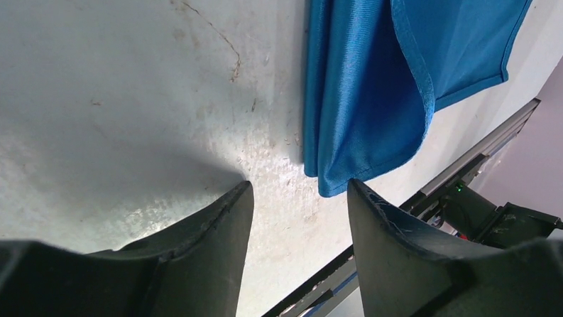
In the pointing direction, the distance still to close between the jaws and the cloth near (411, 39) is 0.048 m.
The lateral offset of the cloth from the gripper fingertips is 0.055 m right.
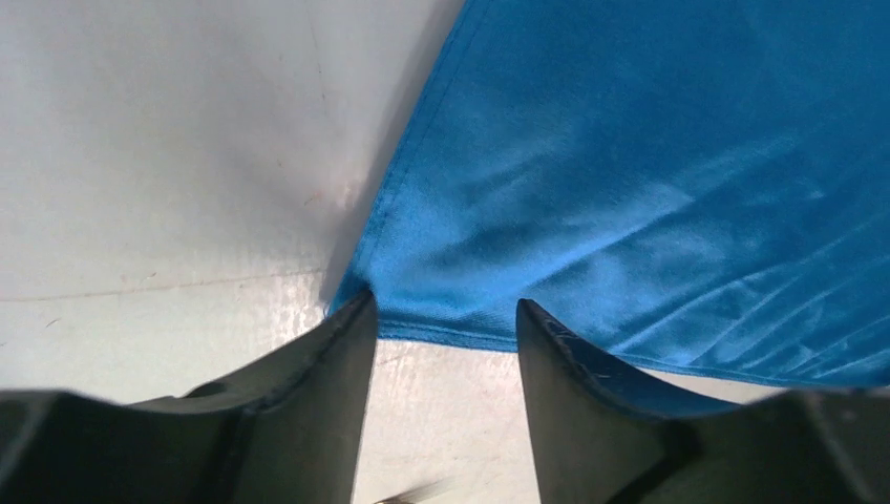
In the pointing direction, the distance still to close between the jaws and the cloth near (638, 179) is 0.034 m.
The lateral offset of the cloth from the gripper fingertips is 0.066 m right.
